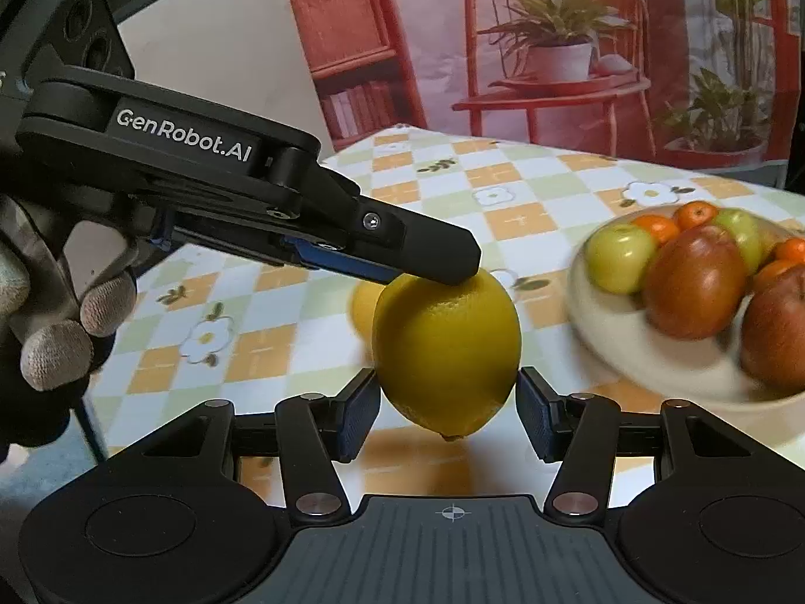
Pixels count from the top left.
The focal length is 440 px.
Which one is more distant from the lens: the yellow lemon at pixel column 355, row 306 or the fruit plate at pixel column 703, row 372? The yellow lemon.
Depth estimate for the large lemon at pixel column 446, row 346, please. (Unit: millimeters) 125 millimeters.
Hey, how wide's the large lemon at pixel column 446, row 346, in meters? 0.046 meters.
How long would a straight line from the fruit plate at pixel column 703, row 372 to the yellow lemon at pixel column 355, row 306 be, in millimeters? 201 millimeters.
